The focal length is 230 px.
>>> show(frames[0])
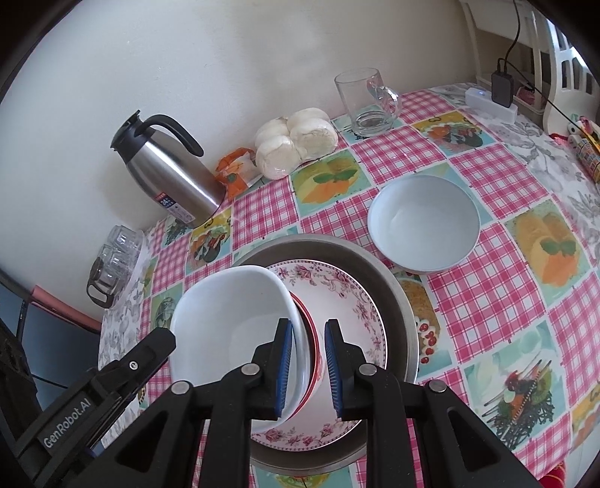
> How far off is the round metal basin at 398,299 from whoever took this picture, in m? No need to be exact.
0.17 m
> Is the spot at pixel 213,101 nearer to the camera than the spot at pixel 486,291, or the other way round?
the spot at pixel 486,291
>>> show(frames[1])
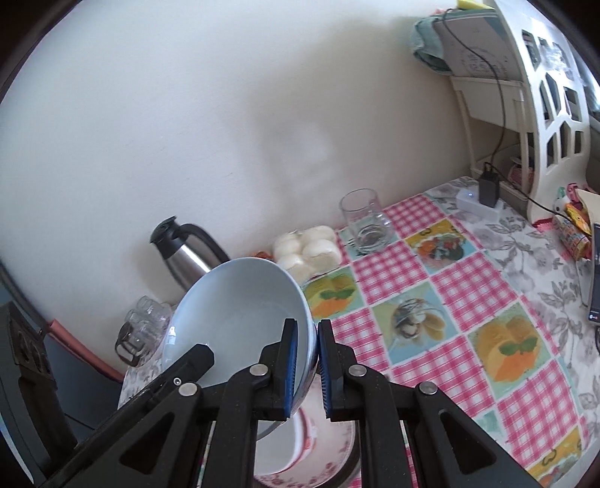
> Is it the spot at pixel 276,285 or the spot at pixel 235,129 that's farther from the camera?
the spot at pixel 235,129
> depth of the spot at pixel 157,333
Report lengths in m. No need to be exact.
0.61 m
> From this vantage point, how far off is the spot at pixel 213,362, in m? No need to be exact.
0.15 m
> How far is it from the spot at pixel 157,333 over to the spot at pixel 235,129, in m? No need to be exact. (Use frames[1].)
0.64 m
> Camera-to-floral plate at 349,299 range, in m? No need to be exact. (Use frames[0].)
0.20 m
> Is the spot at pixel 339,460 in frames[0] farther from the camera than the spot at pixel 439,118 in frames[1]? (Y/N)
N
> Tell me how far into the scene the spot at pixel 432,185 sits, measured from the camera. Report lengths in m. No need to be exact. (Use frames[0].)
0.21 m
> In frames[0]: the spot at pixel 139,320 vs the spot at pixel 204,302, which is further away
the spot at pixel 139,320
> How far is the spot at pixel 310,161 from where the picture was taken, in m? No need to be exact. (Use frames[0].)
0.39 m
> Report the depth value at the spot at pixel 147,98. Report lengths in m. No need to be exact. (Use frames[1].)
0.35 m
